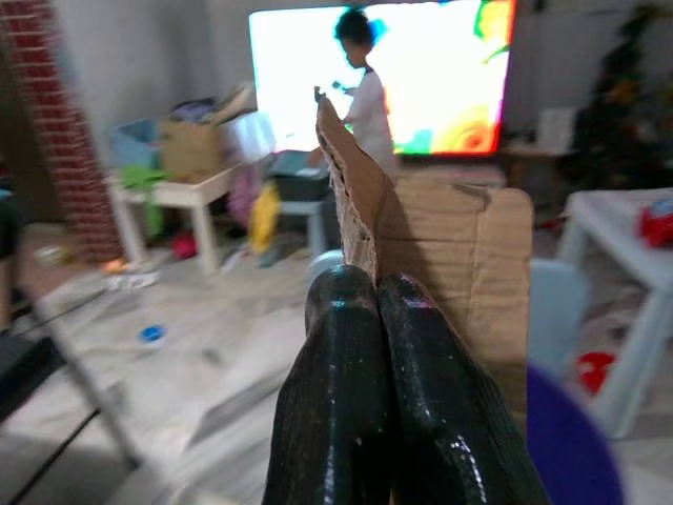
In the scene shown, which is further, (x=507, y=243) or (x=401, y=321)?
(x=507, y=243)

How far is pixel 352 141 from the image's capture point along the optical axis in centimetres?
14.2

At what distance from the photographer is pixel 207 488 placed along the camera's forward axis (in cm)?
94.3

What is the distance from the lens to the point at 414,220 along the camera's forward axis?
0.149m

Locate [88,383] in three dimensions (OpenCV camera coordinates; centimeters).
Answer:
(-54.1, 28.5, 91.3)

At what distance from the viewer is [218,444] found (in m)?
1.043

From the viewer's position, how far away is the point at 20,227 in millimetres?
803

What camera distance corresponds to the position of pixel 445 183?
152 mm

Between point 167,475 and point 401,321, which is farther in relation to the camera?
point 167,475

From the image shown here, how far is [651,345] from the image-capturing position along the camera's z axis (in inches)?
35.35

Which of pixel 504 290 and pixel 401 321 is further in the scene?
pixel 504 290

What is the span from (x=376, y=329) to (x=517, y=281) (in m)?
0.085

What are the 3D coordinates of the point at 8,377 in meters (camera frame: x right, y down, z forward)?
(-0.623, 0.238, 0.800)

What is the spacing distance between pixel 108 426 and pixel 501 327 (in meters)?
1.043

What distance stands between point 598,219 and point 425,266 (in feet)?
3.649

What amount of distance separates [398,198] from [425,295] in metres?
0.073

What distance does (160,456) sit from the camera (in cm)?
102.2

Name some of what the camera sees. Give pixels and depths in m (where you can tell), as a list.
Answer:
- bright screen (383,74)
- person (362,88)
- brown cardboard sheet (448,263): 0.144 m
